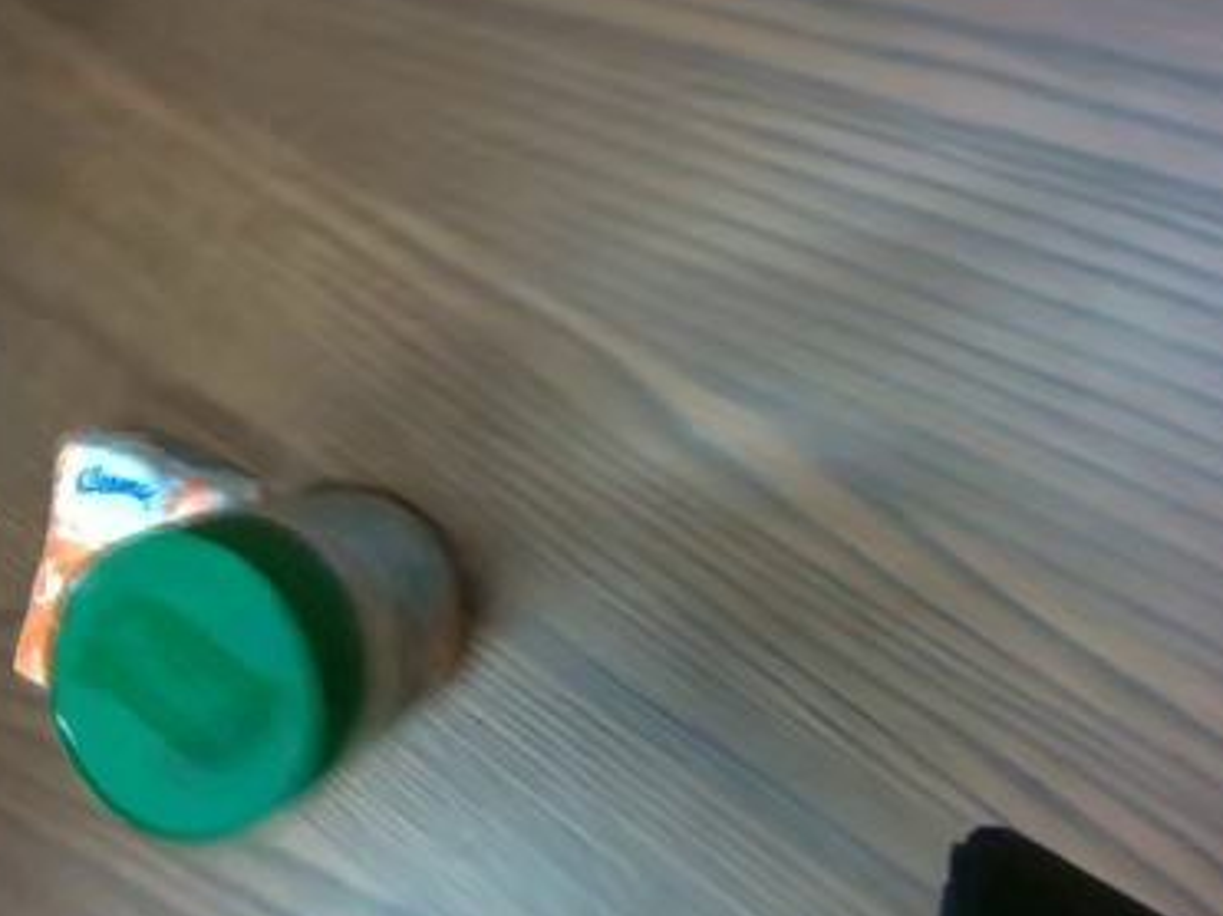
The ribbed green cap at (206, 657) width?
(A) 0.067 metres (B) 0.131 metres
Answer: (A)
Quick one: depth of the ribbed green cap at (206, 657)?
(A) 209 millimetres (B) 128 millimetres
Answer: (A)
